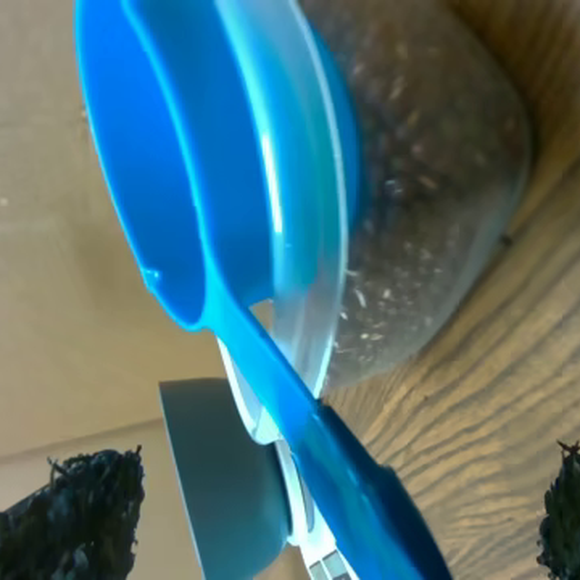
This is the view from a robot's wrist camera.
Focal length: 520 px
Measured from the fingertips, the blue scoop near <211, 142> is 7 centimeters away.
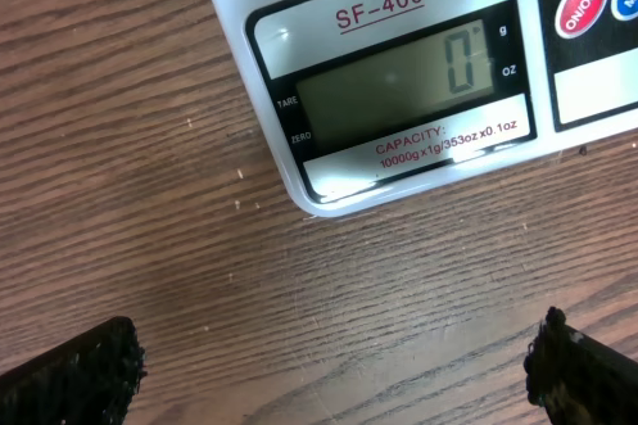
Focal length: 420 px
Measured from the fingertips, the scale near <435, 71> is 7 centimeters away.
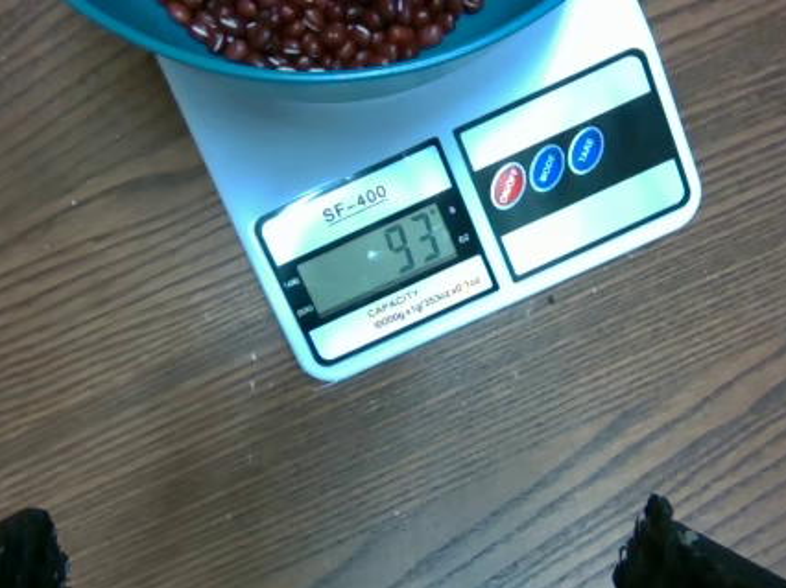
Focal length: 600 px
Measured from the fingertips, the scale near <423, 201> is 13 centimeters away.
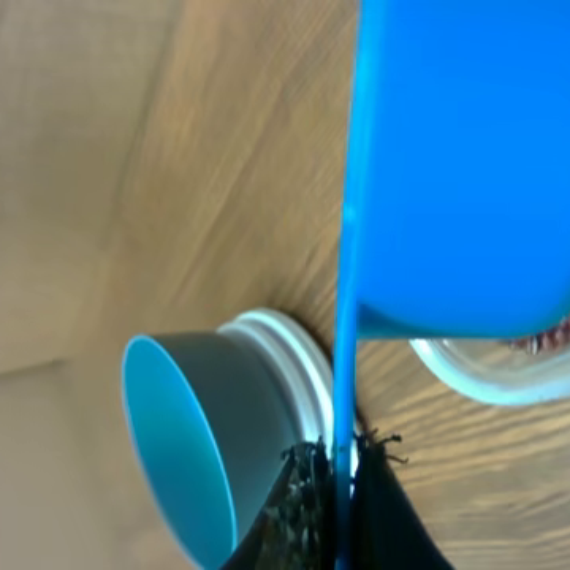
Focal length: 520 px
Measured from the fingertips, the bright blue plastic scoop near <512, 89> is 7 centimeters away.
